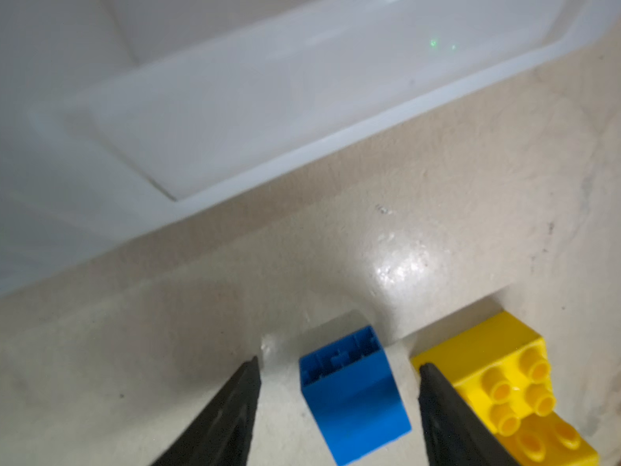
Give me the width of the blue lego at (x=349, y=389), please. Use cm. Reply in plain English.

I'd say 3cm.

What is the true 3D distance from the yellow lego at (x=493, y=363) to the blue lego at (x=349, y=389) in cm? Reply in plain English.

The distance is about 6cm.

